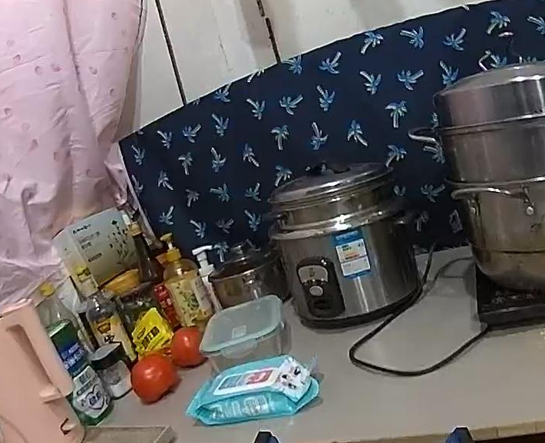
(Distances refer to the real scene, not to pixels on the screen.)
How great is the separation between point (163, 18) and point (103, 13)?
182mm

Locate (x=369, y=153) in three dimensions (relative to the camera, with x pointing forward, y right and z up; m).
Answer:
(1.024, 0.206, 0.153)

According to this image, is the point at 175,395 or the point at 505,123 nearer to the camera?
the point at 505,123

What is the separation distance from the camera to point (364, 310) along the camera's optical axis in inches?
31.58

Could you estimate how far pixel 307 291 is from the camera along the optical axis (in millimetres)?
826

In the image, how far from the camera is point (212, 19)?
3.932 ft

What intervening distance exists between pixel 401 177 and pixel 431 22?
1.155 feet

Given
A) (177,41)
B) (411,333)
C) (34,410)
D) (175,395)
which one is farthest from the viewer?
(177,41)

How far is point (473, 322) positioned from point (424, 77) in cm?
52.5

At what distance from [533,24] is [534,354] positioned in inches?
26.90

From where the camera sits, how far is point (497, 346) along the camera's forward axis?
59.6cm

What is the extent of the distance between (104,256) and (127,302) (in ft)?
0.614

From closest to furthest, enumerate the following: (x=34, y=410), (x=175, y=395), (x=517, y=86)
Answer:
(x=517, y=86)
(x=34, y=410)
(x=175, y=395)

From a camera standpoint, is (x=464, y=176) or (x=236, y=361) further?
(x=236, y=361)

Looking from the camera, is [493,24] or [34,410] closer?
[34,410]

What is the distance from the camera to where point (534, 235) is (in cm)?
58.9

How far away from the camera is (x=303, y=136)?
1.069 meters

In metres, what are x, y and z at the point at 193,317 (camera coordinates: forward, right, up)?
(1.039, -0.180, -0.207)

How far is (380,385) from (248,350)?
0.239m

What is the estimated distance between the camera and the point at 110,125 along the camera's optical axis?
1.212m

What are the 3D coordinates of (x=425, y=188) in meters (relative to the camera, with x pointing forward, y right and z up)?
(1.006, 0.329, 0.079)

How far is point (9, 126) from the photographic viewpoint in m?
0.962

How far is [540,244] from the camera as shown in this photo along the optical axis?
58.9 centimetres
